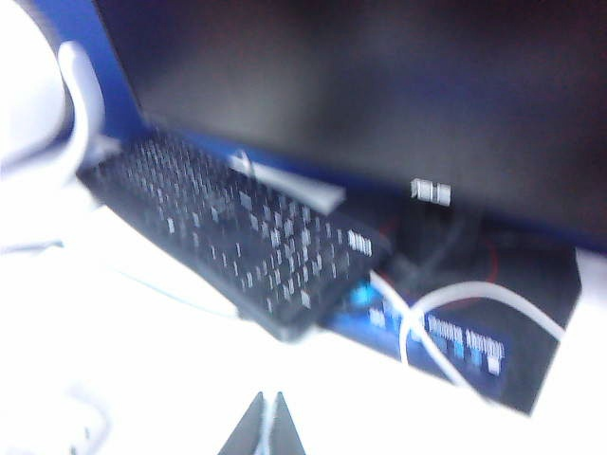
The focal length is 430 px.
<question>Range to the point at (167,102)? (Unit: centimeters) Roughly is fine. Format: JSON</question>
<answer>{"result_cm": 42}</answer>
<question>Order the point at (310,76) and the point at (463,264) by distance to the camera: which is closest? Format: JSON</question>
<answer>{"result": "point at (310,76)"}</answer>
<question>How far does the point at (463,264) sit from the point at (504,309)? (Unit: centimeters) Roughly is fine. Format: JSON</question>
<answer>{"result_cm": 5}</answer>
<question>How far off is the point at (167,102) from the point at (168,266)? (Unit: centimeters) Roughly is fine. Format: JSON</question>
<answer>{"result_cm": 18}</answer>
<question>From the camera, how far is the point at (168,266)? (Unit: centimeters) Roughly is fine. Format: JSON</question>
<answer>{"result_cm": 48}</answer>
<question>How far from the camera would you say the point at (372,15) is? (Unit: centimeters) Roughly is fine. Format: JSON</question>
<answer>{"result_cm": 26}</answer>
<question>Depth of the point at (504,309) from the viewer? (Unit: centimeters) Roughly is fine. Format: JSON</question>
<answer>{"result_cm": 40}</answer>
